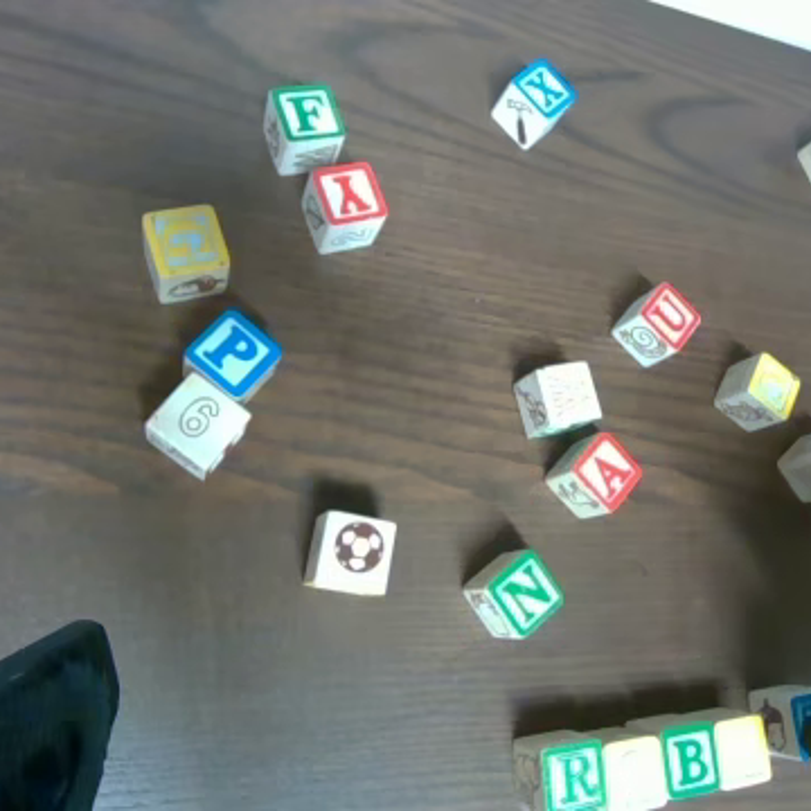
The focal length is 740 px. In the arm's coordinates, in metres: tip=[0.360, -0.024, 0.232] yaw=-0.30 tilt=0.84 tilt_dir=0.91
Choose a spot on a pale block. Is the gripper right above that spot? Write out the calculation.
Pale block: pixel (354, 539)
Where the gripper would land: (248, 649)
Gap right in the picture ≈ 0.035 m
Gap up in the picture ≈ 0.044 m
Picture right, in the arm's axes = (cos(yaw), sin(yaw)) = (cos(-0.30), sin(-0.30)) = (0.955, -0.296)
Picture up, in the arm's axes = (-sin(yaw), cos(yaw)) = (0.296, 0.955)
Move = gap right · picture right + gap up · picture up = 0.035 · (0.955, -0.296) + 0.044 · (0.296, 0.955) = (0.046, 0.032) m
Target = tip + move = (0.360, -0.024) + (0.046, 0.032) = (0.406, 0.008) m
Length of the move = √(0.046² + 0.032²) = 0.056 m
Lined up (within 0.02 m)? 0.056 ≥ 0.02, so no
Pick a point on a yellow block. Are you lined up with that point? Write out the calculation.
Yellow block: pixel (183, 239)
Where the gripper would land: (248, 649)
Gap right in the picture ≈ -0.047 m
Gap up in the picture ≈ 0.165 m
Picture right, in the arm's axes = (cos(yaw), sin(yaw)) = (cos(-0.30), sin(-0.30)) = (0.955, -0.296)
Picture up, in the arm's axes = (-sin(yaw), cos(yaw)) = (0.296, 0.955)
Move = gap right · picture right + gap up · picture up = -0.047 · (0.955, -0.296) + 0.165 · (0.296, 0.955) = (0.004, 0.171) m
Target = tip + move = (0.360, -0.024) + (0.004, 0.171) = (0.364, 0.147) m
Length of the move = √(0.004² + 0.171²) = 0.171 m
Lined up (within 0.02 m)? 0.171 ≥ 0.02, so no
